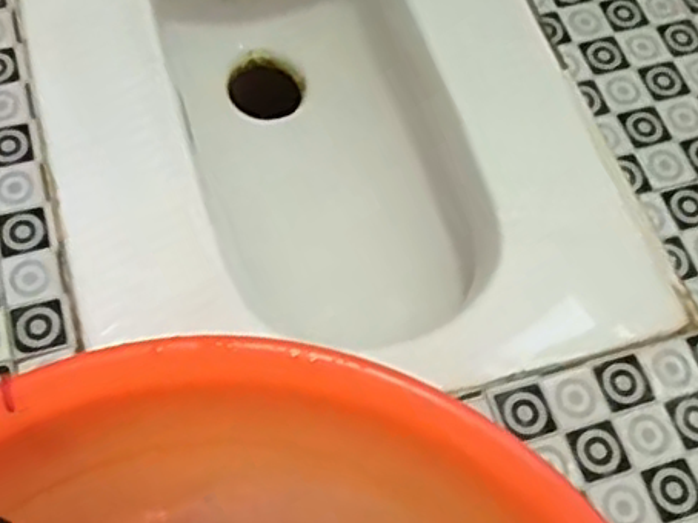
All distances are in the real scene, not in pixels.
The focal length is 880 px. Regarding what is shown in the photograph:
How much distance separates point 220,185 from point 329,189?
0.119 m

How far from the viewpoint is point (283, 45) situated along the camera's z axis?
2.958ft

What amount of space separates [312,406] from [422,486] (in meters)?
0.080

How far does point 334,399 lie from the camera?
1.542ft

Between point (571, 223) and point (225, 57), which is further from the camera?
point (225, 57)

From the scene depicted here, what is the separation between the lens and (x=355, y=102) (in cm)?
85.2

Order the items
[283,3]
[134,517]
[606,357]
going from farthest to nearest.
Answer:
[283,3], [606,357], [134,517]

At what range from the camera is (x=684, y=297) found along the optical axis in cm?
65.9

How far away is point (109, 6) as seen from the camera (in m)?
0.753

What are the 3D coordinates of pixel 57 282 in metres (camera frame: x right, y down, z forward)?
(-0.207, 0.015, 0.618)

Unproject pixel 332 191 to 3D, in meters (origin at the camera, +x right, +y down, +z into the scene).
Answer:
(-0.016, -0.068, 0.844)

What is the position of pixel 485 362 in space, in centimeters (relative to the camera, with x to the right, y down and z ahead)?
(9.5, 7.0, 62.6)

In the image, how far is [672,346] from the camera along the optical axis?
64.1cm

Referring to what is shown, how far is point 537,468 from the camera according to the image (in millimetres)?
468

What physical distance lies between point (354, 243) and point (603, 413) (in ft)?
0.929

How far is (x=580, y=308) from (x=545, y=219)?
0.238ft

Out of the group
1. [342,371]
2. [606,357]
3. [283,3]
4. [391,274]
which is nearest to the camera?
[342,371]

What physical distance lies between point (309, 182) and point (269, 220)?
55 mm

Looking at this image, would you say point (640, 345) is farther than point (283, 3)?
No

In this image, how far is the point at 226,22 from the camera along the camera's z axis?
88.9cm

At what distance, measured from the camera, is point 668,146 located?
2.346 ft

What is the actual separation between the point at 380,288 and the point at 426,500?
0.295 metres

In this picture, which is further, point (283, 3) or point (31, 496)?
point (283, 3)
